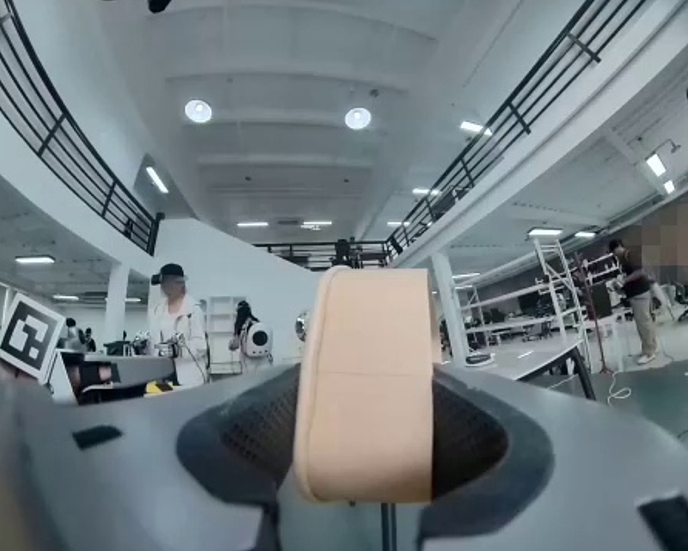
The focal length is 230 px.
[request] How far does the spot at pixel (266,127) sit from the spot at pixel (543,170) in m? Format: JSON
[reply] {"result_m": 5.61}
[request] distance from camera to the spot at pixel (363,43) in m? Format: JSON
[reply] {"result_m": 3.12}
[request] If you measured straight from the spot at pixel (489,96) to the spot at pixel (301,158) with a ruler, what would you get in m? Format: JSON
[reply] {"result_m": 4.73}
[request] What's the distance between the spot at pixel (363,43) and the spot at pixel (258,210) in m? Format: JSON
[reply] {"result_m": 6.01}
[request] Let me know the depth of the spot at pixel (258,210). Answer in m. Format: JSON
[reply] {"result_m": 7.71}
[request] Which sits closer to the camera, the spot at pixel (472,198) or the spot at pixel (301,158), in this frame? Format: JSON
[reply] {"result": "spot at pixel (472,198)"}
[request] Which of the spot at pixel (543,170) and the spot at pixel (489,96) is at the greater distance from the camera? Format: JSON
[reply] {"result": "spot at pixel (489,96)"}
